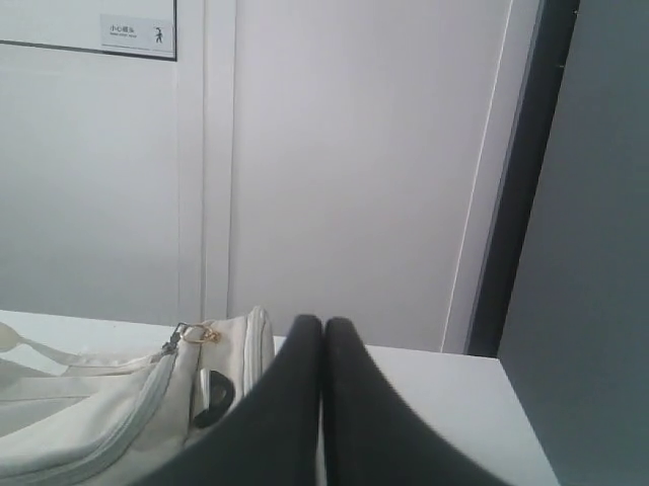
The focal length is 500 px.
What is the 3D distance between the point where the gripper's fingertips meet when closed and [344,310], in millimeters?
1123

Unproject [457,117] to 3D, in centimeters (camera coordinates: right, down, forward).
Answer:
(28.4, -22.2, 106.2)

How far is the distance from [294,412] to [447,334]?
1.224 meters

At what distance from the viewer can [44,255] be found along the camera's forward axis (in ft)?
3.910

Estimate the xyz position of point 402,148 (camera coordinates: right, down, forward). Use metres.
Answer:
(0.171, -0.162, 1.087)

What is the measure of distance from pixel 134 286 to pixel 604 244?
3.268ft

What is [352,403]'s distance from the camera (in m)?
0.079

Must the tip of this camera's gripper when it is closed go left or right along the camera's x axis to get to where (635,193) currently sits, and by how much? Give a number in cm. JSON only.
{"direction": "right", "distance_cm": 42.6}

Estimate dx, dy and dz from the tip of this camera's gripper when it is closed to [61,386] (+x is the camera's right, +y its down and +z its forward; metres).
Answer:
(-0.255, 0.128, 0.372)

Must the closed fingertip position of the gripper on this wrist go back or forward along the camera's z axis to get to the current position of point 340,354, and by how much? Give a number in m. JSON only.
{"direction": "back", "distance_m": 0.026}

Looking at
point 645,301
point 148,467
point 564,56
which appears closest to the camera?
point 148,467

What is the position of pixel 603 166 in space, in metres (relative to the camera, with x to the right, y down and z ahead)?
(0.434, -0.087, 0.782)

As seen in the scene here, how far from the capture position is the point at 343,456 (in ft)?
0.218

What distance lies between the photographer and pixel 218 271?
1195mm

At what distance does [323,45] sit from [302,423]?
103.0 centimetres

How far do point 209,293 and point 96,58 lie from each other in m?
0.574

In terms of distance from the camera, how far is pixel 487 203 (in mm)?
1119

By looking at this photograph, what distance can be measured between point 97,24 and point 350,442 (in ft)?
3.799

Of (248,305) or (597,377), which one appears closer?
(597,377)

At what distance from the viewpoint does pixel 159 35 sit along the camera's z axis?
3.400 feet

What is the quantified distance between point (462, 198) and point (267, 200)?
0.441 metres

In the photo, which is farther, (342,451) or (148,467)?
(148,467)

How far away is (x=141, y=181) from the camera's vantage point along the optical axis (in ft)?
3.702

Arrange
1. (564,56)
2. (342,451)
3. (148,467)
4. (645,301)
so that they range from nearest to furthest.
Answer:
(342,451) < (148,467) < (645,301) < (564,56)

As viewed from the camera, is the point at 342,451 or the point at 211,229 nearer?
the point at 342,451

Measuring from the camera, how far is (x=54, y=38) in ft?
3.423

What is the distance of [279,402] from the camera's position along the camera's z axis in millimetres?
77
